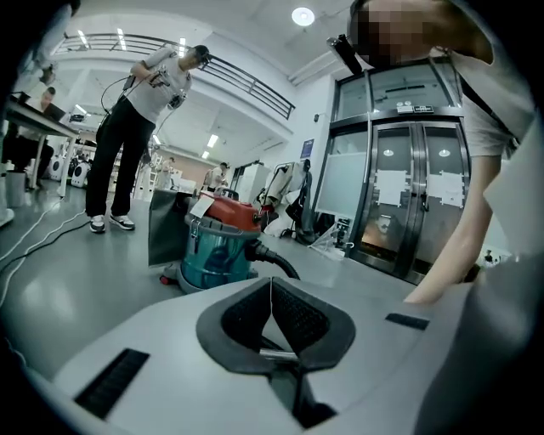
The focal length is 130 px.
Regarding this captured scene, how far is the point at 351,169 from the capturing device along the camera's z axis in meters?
2.139

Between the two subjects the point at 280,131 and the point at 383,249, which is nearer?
the point at 383,249

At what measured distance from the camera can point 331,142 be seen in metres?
2.592

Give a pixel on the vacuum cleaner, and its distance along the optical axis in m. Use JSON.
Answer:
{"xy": [217, 247], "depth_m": 0.399}

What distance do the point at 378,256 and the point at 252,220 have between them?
209.8cm

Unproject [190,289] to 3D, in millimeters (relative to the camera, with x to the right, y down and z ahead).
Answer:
(-295, 274, 391)

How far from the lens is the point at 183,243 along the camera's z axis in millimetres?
586

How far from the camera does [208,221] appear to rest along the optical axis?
15.52 inches

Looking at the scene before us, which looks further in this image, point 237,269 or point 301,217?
point 301,217

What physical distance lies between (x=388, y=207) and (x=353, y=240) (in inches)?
30.14

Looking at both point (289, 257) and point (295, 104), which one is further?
point (295, 104)

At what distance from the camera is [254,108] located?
8.099ft

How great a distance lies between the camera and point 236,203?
0.450m

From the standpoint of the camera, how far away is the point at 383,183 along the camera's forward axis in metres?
1.628

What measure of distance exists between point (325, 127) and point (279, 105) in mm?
1617

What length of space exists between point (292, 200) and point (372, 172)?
1492mm

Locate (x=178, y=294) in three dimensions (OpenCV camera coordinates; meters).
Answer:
(-0.380, 0.329, 0.415)

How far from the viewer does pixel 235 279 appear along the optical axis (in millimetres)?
452
